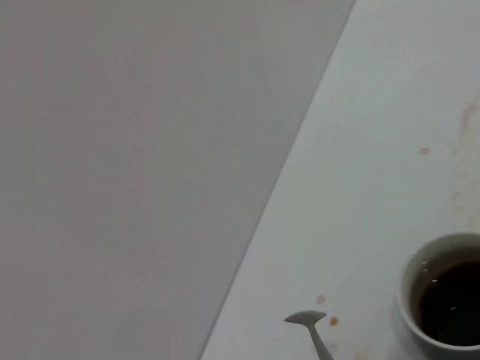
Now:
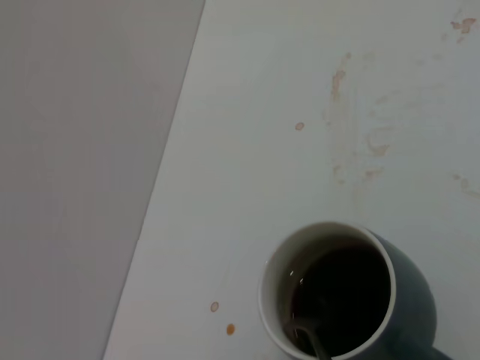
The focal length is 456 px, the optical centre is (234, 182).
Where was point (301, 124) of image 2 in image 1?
[426, 150]
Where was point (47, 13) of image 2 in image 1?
[220, 30]
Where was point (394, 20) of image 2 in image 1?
out of view
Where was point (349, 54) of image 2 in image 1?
out of view
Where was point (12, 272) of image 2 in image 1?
[165, 236]
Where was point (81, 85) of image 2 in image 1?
[234, 92]
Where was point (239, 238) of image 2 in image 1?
[352, 243]
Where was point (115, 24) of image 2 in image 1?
[268, 42]
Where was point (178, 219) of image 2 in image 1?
[295, 217]
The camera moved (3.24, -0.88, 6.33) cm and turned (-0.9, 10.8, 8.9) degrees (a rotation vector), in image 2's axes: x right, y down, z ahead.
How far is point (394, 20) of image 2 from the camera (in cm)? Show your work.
In image 1: out of view, so can't triangulate
Estimated depth ≈ 42.2 cm
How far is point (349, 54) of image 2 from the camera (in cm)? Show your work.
In image 1: out of view, so can't triangulate
Estimated depth ≈ 43.3 cm
